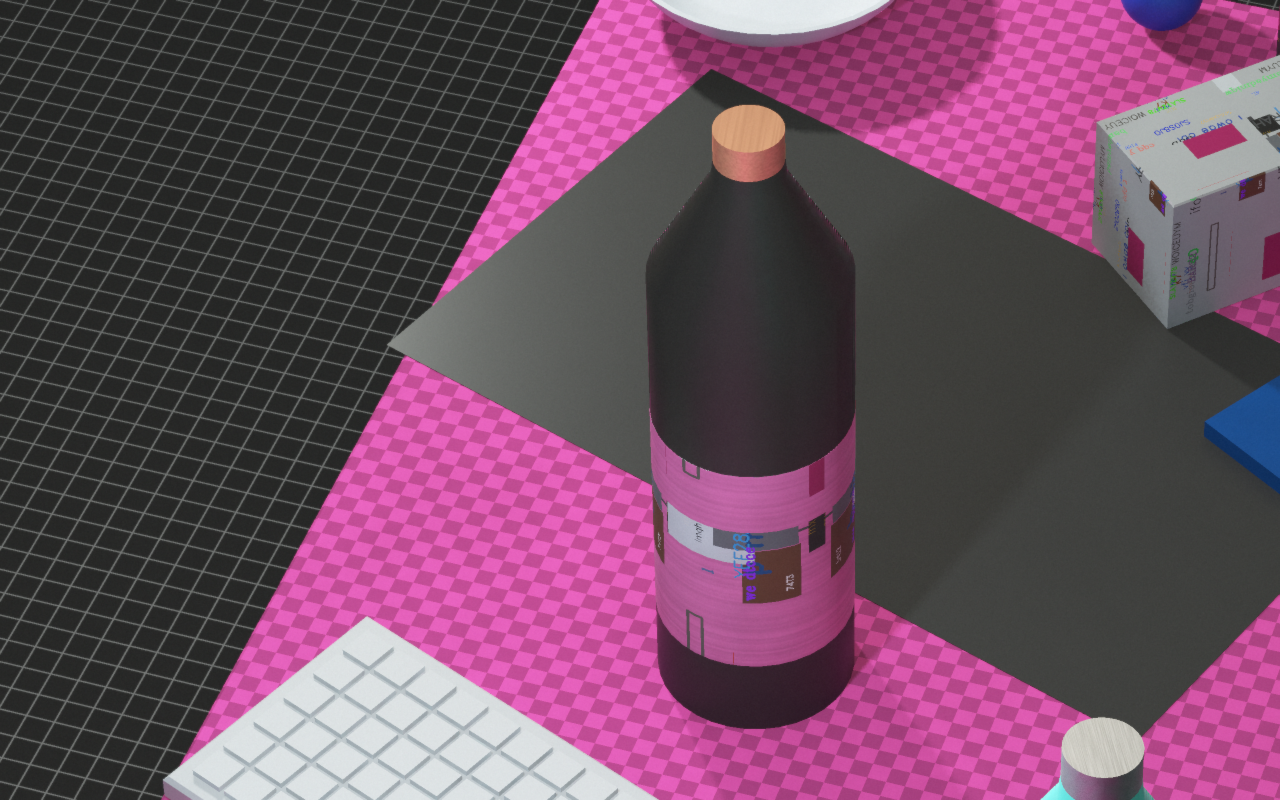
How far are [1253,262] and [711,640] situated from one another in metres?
0.375

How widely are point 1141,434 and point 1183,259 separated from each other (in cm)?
8.8

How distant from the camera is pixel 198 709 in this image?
3.754 m

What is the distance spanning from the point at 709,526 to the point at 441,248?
1.704m

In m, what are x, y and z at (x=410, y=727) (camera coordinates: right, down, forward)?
(-0.101, 0.144, 2.463)

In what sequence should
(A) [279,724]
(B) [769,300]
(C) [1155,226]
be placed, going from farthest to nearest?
(C) [1155,226]
(A) [279,724]
(B) [769,300]

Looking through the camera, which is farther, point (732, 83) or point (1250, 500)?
point (732, 83)

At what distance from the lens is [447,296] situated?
268.8cm

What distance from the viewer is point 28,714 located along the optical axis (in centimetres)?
375.4

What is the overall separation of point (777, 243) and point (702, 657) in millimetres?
232

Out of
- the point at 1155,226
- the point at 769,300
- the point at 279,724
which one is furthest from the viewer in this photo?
the point at 1155,226

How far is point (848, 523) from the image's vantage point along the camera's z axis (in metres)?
2.428

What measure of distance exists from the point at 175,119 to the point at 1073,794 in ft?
7.351

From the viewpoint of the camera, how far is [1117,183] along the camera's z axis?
8.703 ft

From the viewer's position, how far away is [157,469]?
3.923 metres

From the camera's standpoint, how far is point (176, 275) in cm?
407.0

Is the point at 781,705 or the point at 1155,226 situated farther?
the point at 1155,226

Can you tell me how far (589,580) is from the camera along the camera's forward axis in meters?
2.547

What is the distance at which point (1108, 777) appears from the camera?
2.029m

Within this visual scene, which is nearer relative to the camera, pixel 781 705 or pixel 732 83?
pixel 781 705

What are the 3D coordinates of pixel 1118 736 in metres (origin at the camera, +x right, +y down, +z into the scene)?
(0.174, 0.122, 2.044)

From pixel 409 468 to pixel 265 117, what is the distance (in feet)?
5.316

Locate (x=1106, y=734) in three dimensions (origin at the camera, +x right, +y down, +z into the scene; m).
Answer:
(0.170, 0.122, 2.045)
